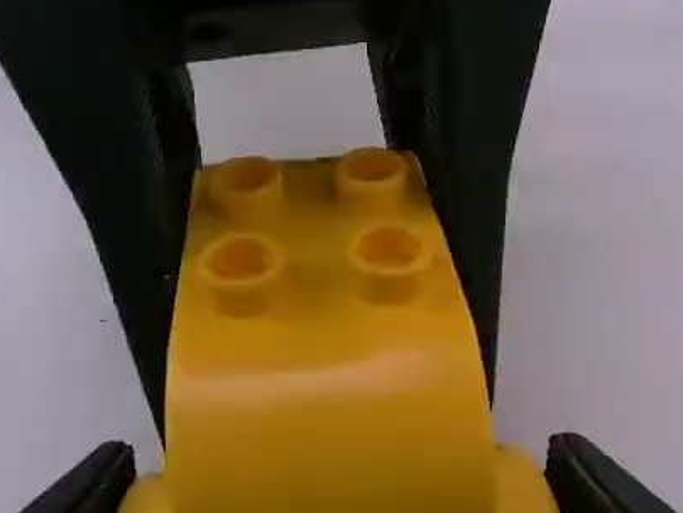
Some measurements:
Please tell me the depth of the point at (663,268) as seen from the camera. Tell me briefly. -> Somewhere near 16.1 centimetres.
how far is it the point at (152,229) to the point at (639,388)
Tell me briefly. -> The distance is about 10.3 centimetres.
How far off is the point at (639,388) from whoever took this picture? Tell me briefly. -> Looks like 13.4 centimetres.
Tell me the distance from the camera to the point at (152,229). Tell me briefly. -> Approximately 8.2 centimetres.
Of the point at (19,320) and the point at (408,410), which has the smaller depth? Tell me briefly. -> That would be the point at (408,410).
